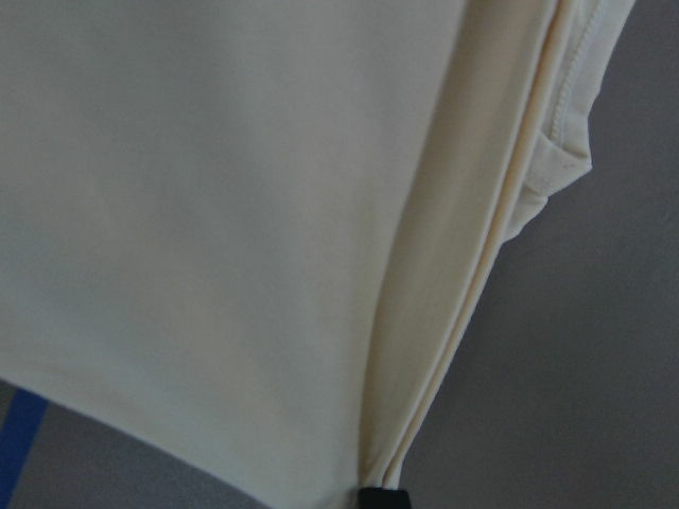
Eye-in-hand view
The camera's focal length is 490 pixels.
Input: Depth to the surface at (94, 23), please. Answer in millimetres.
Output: 145
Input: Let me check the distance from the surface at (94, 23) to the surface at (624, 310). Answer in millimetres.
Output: 252
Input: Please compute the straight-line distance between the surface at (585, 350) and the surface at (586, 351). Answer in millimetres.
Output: 1
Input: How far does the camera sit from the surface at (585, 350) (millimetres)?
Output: 240
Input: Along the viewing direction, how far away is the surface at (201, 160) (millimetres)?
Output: 165
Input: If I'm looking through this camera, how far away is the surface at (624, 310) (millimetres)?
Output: 241
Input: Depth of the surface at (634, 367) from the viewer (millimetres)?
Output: 256
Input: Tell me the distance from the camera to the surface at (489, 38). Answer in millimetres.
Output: 175
